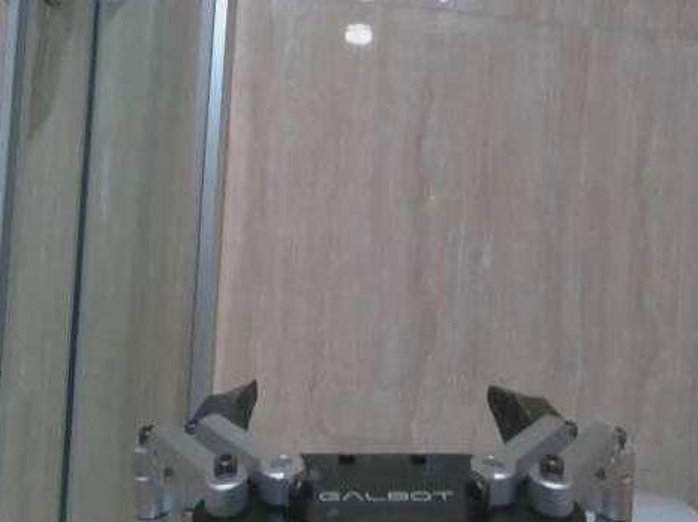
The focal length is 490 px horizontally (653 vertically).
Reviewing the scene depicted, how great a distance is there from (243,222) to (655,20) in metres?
0.800

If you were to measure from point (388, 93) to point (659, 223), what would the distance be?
20.59 inches

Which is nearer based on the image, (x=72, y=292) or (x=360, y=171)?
(x=72, y=292)

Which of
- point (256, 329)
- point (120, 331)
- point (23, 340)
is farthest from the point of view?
point (256, 329)

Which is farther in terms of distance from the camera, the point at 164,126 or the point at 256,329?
the point at 256,329

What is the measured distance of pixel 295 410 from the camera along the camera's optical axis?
0.845m

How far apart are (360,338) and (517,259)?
302 mm

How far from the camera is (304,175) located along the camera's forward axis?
34.31 inches

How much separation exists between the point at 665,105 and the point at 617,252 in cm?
22.1

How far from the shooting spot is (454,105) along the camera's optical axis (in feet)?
2.878

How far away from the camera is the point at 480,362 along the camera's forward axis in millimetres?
857

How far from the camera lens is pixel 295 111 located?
87.8cm

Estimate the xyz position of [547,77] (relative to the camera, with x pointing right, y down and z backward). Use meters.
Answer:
(0.361, -0.253, -0.875)

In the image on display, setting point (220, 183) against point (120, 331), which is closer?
point (120, 331)

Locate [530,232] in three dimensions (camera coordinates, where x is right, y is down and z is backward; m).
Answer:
(0.326, -0.039, -0.869)

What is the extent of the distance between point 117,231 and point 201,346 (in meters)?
0.313

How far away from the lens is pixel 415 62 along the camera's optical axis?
880 millimetres

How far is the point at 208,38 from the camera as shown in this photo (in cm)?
83.5

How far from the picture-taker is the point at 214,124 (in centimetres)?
83.3

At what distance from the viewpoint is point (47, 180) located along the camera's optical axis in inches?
17.22

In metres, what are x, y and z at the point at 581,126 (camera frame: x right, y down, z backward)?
(0.423, -0.185, -0.872)

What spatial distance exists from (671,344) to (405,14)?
658 mm

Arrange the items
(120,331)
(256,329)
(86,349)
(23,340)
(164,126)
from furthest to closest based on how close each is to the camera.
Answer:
(256,329) → (164,126) → (120,331) → (86,349) → (23,340)
